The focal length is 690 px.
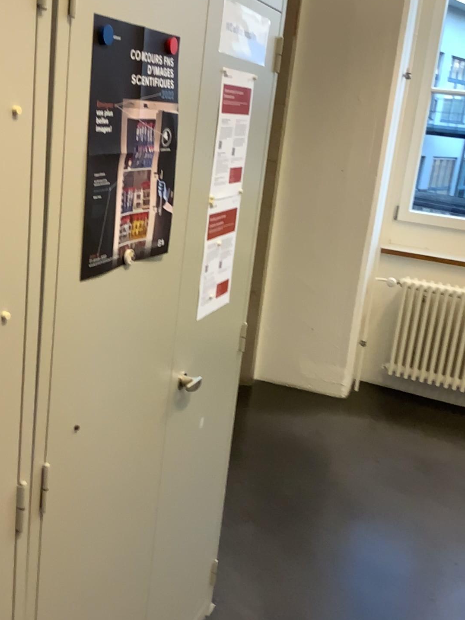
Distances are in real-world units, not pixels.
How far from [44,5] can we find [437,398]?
3698mm

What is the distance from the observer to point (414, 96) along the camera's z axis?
399 cm

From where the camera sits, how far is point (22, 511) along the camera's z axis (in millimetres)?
1138

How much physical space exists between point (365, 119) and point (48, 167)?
2.98 metres

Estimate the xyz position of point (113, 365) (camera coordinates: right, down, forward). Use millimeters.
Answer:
(-231, 107, 1332)

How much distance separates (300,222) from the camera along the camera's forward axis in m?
3.96

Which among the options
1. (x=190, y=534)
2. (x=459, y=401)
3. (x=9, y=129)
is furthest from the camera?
(x=459, y=401)

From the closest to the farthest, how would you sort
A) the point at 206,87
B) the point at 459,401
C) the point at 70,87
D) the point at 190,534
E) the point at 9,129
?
the point at 9,129 < the point at 70,87 < the point at 206,87 < the point at 190,534 < the point at 459,401

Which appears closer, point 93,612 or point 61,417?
point 61,417

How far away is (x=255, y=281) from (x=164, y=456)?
7.60ft

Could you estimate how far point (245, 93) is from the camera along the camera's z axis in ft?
5.45

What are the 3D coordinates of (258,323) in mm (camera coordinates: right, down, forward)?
(157, 80, 4143)

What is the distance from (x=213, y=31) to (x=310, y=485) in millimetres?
2204

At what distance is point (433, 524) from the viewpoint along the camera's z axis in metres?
2.93

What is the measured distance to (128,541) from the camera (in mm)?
1611

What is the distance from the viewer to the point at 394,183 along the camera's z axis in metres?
4.04

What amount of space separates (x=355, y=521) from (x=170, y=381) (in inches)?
62.5

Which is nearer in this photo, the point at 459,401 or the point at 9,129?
the point at 9,129

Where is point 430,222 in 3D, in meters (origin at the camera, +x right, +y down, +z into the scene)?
(1.22, -0.53, 4.22)

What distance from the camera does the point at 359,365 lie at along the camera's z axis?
435 centimetres

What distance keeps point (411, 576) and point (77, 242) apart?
204 cm

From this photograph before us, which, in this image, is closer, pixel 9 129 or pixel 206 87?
pixel 9 129

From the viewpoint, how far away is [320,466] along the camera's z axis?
3304mm
